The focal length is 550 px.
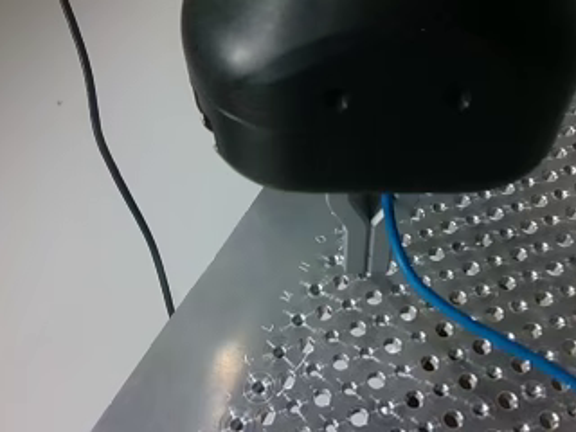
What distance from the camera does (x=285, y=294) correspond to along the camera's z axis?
0.299 metres

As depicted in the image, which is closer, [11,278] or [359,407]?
[359,407]

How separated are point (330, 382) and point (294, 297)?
5.0 cm

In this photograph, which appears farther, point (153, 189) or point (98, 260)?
point (153, 189)

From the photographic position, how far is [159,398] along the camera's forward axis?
27.6 cm

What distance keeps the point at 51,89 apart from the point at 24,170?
0.801ft

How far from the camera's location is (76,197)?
1.112 meters

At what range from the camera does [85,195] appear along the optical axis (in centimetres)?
111.5

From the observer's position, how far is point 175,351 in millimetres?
288

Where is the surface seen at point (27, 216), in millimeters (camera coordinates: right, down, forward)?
(-497, 3, 1093)

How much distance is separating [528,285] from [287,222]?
0.140 metres

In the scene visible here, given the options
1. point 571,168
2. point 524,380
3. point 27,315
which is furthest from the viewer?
point 27,315

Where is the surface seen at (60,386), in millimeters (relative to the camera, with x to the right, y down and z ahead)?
(-351, 264, 869)

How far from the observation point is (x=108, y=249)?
3.384 feet

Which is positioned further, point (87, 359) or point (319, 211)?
point (87, 359)

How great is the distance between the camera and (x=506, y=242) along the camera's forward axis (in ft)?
0.992

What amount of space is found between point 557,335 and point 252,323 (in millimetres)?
158

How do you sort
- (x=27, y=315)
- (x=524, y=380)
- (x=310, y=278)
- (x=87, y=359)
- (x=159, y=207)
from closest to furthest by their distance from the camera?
(x=524, y=380) → (x=310, y=278) → (x=87, y=359) → (x=27, y=315) → (x=159, y=207)

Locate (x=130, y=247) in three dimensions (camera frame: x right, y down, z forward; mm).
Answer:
(-289, 59, 1032)

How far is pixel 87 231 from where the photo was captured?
1061 mm

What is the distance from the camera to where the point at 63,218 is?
3.553 feet

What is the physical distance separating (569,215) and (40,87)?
50.94 inches

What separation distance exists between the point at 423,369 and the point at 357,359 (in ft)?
0.111
